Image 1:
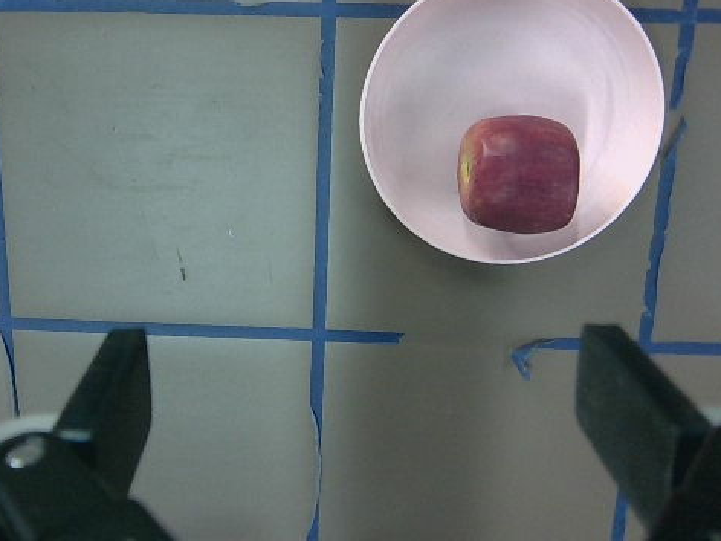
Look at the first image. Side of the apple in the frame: right.
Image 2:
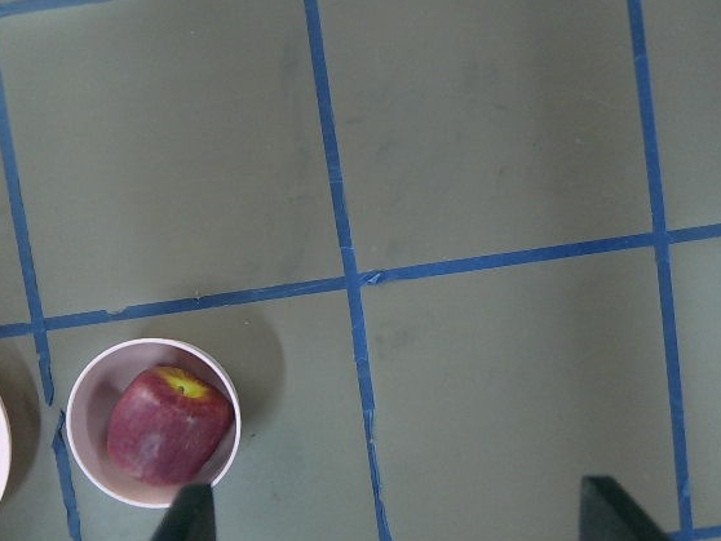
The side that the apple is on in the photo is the left.
